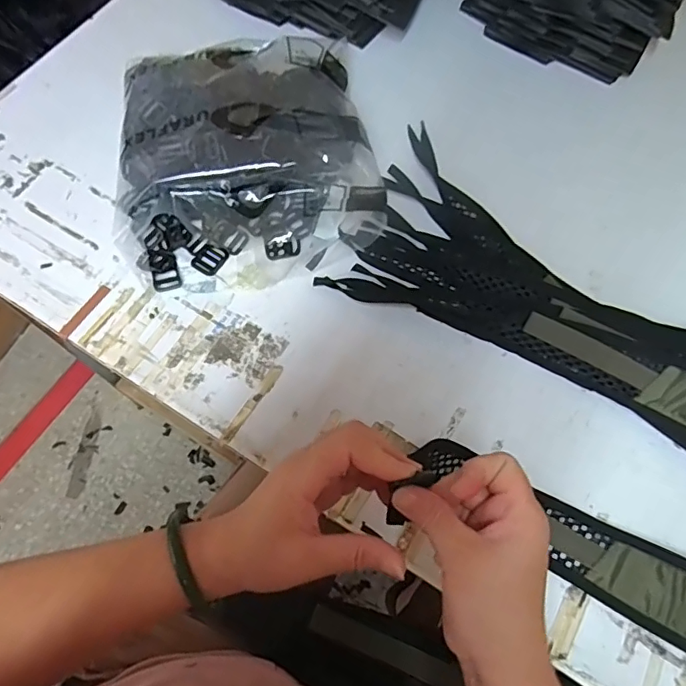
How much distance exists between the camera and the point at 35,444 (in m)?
1.162

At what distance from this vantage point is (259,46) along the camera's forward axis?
559mm

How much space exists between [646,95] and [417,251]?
1.220 ft

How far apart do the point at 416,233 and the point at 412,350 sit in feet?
0.415

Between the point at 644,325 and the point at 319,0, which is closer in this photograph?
the point at 644,325

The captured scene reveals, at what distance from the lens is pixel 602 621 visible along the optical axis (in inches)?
16.90

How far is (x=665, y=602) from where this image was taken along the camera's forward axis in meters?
0.427

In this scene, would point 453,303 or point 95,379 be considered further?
point 95,379

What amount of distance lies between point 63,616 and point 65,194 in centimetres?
43.0

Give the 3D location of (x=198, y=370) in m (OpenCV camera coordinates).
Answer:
(-0.135, 0.026, 0.494)

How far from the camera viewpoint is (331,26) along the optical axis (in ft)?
2.060

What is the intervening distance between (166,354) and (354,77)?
40.2cm

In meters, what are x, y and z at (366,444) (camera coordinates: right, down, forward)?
(0.014, 0.059, 0.304)

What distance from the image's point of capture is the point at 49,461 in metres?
1.156

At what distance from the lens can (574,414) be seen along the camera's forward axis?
1.614ft

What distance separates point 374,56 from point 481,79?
0.454 ft

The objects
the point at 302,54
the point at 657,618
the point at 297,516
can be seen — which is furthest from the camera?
the point at 302,54

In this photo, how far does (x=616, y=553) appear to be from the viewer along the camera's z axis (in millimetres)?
442

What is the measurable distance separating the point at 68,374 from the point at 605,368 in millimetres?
1152

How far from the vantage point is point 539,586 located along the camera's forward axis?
11.45 inches

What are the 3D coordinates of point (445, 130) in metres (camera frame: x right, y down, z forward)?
(0.125, -0.260, 0.643)

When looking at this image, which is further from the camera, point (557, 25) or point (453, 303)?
point (557, 25)

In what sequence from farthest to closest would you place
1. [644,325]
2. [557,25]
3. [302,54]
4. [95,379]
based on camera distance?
1. [95,379]
2. [557,25]
3. [302,54]
4. [644,325]
